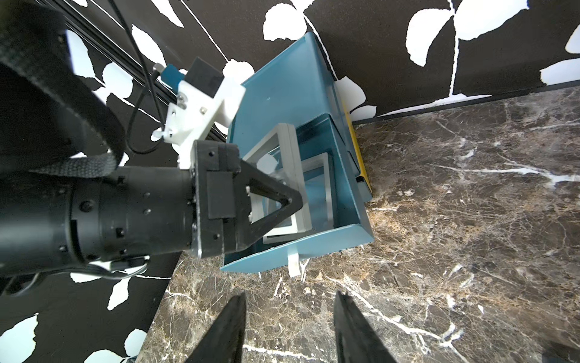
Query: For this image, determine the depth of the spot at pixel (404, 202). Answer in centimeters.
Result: The camera is 36.7 centimeters from the spot at pixel (404, 202).
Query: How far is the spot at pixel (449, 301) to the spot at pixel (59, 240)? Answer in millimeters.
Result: Approximately 402 millimeters.
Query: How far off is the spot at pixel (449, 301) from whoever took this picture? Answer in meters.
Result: 0.282 meters or so.
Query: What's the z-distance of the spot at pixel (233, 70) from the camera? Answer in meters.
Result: Its depth is about 0.511 meters.
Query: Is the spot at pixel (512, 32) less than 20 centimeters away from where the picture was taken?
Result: no
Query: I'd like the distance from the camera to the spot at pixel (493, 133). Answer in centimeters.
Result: Somewhere near 33.7 centimeters.
